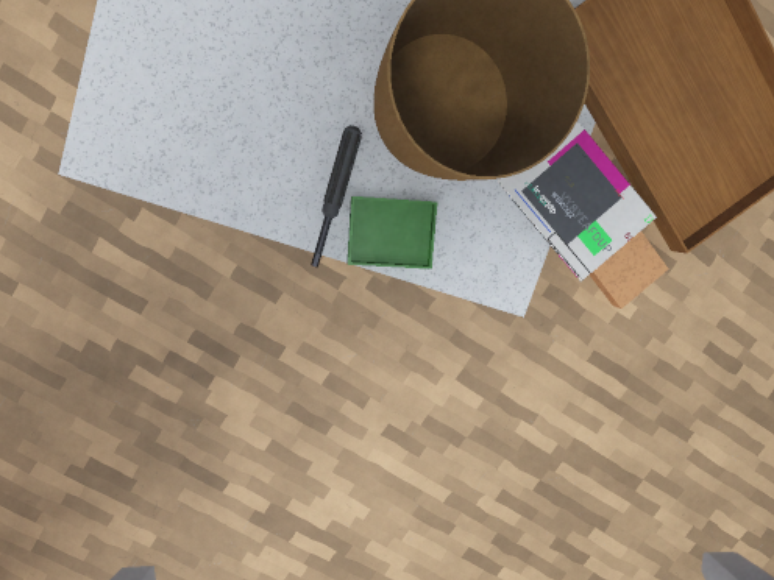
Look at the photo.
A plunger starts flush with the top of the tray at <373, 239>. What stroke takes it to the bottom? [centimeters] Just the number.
0.9
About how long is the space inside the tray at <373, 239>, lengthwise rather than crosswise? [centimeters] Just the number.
6.0
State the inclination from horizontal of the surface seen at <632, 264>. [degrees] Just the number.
0
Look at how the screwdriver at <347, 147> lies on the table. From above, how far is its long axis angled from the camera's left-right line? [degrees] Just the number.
73
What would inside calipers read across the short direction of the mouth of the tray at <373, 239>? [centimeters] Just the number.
4.7
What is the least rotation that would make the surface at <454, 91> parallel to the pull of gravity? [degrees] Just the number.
90
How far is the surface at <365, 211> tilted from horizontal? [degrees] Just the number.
0
